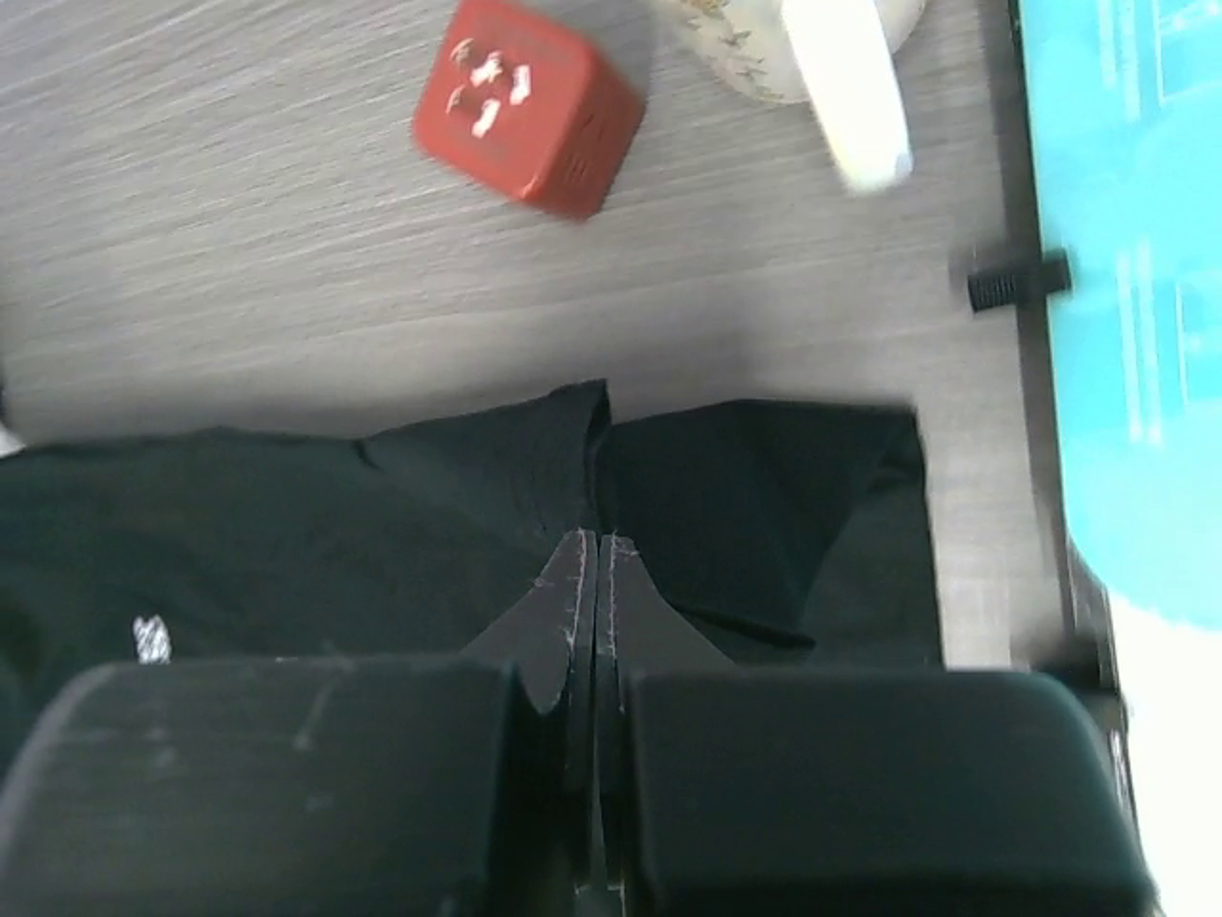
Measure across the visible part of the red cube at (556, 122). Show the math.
Physical size: about 7.6 cm
Edges: (434, 61), (623, 156)
Size in the image = sqrt((623 - 434)^2 + (156 - 61)^2) = 212 px
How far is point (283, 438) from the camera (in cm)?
38.1
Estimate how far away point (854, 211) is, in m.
0.27
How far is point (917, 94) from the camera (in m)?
0.26
